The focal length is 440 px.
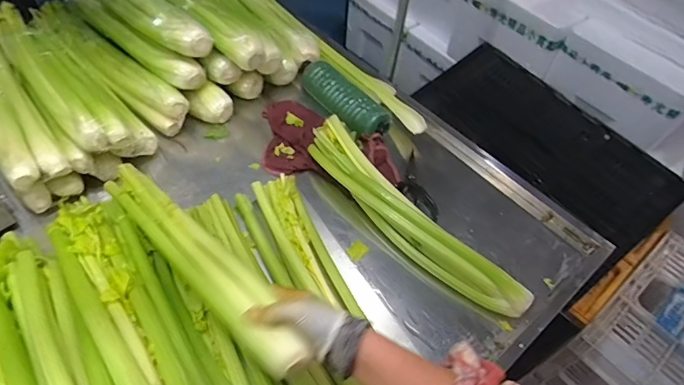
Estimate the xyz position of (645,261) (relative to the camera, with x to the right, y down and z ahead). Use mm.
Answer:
(628, 143, 918)

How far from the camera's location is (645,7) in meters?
0.931

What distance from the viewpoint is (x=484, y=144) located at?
1.055m

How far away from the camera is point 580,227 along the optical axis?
728mm

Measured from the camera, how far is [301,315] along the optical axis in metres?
0.470

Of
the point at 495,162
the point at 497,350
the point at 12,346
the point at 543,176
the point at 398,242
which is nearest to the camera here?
the point at 12,346

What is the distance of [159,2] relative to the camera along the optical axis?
32.56 inches

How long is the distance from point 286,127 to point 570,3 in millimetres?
799

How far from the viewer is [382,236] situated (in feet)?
2.378

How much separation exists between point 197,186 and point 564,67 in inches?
33.61

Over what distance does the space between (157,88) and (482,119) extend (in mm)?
719

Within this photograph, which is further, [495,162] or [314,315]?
[495,162]

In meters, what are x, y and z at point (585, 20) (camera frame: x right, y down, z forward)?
(0.573, -0.405, 1.043)

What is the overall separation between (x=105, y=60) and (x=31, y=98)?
0.171m

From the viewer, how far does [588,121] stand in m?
1.031

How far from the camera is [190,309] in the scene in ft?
1.808

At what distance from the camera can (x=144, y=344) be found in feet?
1.546

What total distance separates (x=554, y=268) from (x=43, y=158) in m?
0.799

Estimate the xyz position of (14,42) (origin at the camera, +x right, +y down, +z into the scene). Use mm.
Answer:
(-604, -276, 817)

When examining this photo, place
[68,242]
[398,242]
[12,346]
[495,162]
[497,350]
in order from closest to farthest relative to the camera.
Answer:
[12,346]
[68,242]
[497,350]
[398,242]
[495,162]

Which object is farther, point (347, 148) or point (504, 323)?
point (347, 148)

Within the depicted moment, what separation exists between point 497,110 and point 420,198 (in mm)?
440

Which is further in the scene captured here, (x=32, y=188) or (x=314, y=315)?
(x=32, y=188)
